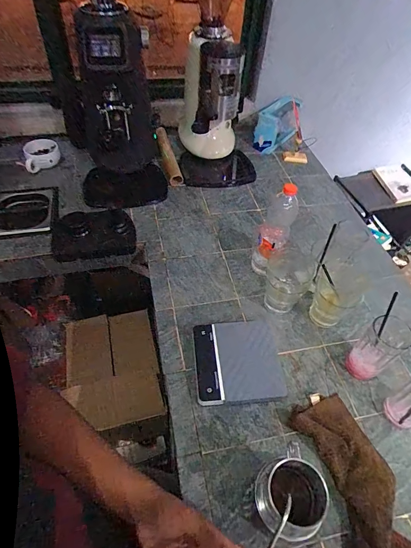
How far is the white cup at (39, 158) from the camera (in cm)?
101.7
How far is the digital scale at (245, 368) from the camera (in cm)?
64.1
